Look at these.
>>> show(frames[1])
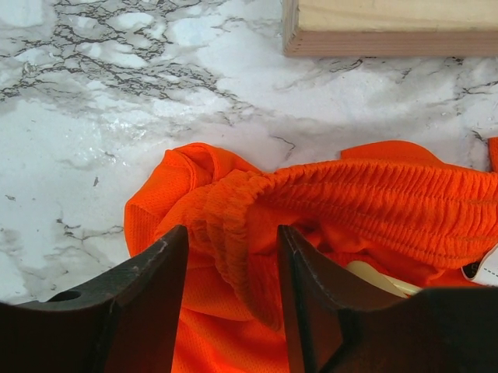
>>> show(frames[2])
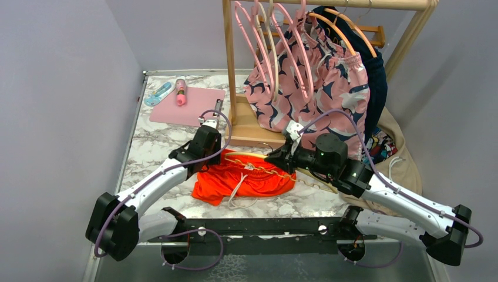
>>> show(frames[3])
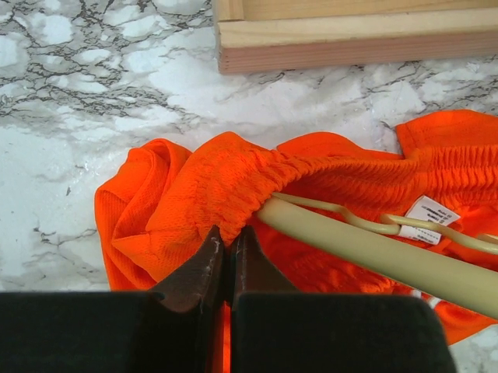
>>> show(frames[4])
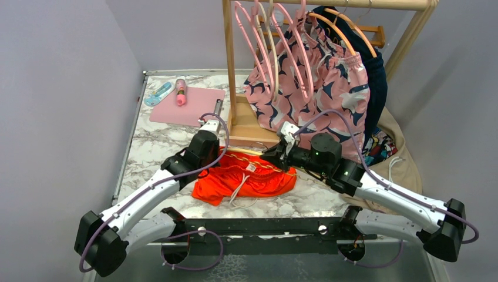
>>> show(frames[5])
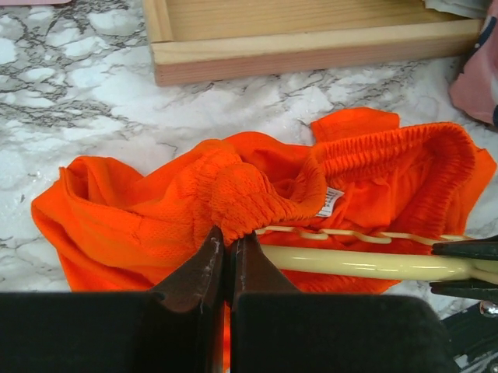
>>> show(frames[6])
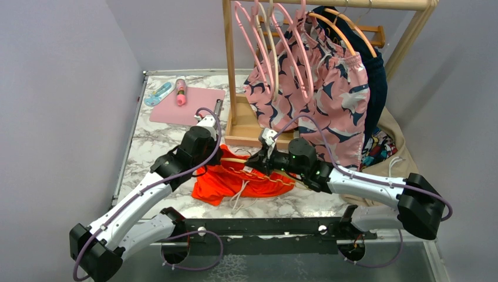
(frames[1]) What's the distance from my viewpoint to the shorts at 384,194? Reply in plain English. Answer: As far as I can tell, the shorts at 384,194 are 164 millimeters from the camera.
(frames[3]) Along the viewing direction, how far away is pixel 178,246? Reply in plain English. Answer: Relative to the camera, pixel 178,246 sits at a depth of 157 millimeters.
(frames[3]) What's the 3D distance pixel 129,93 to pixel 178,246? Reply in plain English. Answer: Measured point to point, pixel 129,93 and pixel 178,246 are 143 millimeters apart.
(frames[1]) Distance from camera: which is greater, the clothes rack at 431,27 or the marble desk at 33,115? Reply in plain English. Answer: Of the clothes rack at 431,27 and the marble desk at 33,115, the more distant from the viewpoint is the marble desk.
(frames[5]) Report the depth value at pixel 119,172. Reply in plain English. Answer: In camera coordinates, pixel 119,172 has a depth of 234 millimeters.
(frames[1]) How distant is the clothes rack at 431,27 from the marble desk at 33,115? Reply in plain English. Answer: The distance separating the marble desk at 33,115 and the clothes rack at 431,27 is roughly 225 millimeters.
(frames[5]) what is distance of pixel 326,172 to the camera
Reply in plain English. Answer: Seen from the camera, pixel 326,172 lies at a depth of 256 millimeters.
